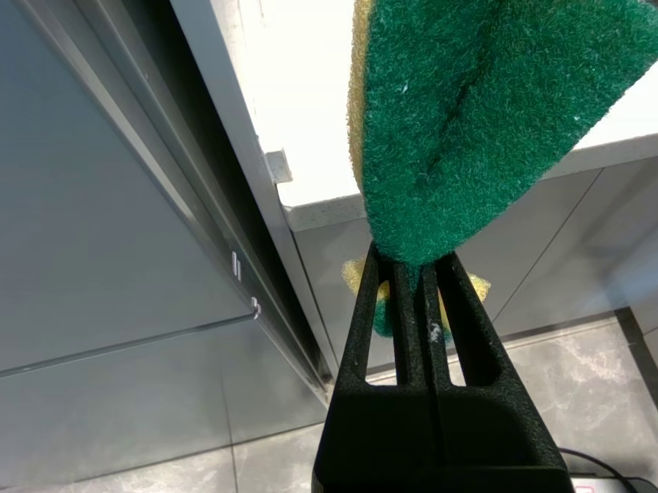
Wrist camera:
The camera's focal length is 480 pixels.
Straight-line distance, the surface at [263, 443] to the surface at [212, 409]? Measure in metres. 0.398
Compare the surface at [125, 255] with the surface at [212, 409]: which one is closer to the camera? surface at [125, 255]
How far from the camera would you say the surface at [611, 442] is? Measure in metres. 0.983
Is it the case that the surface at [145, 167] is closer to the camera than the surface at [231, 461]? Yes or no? Yes
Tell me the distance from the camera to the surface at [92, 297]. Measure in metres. 0.337
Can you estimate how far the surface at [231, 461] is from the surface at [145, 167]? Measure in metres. 0.971
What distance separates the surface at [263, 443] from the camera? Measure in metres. 1.064
